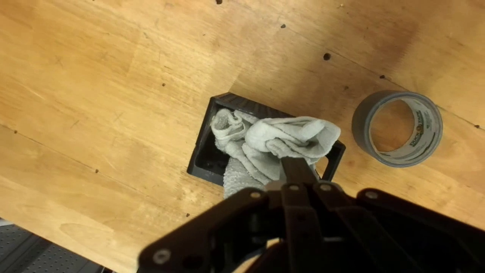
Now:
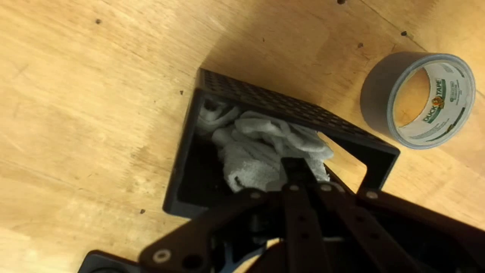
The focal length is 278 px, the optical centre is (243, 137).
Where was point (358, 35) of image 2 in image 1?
[343, 80]
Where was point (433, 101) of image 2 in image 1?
[417, 128]
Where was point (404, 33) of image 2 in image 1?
[383, 76]
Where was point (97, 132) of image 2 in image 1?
[159, 156]
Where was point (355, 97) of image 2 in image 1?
[348, 127]
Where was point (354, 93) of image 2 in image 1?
[347, 124]
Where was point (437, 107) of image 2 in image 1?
[419, 133]
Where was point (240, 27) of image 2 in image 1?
[253, 81]
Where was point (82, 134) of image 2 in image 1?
[150, 157]
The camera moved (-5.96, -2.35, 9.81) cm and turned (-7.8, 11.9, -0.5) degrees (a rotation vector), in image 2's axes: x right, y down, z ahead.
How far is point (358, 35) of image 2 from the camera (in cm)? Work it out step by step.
Match in image 1: (343, 80)
Lens distortion: small
Without the rotation = (343, 80) rotated by (7.8, -11.9, 0.5) degrees = (284, 44)
Parallax in x = 284 − 358 = -74 px
Pixels from centre = 284 − 243 = 41 px
Depth = (focal length × move right − pixels from centre × move ahead) ÷ parallax = (278 × (-5.96) − 41 × 9.81) ÷ (-74) = (-1656.88 − 402.21) ÷ (-74) = -2059.09 ÷ (-74) = 27.8 cm
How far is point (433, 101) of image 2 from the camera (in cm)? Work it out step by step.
Match in image 1: (417, 128)
Lens distortion: small
Without the rotation = (417, 128) rotated by (7.8, -11.9, 0.5) degrees = (347, 94)
Parallax in x = 347 − 433 = -86 px
Pixels from centre = 347 − 243 = 104 px
Depth = (focal length × move right − pixels from centre × move ahead) ÷ parallax = (278 × (-5.96) − 104 × 9.81) ÷ (-86) = (-1656.88 − 1020.24) ÷ (-86) = -2677.12 ÷ (-86) = 31.1 cm
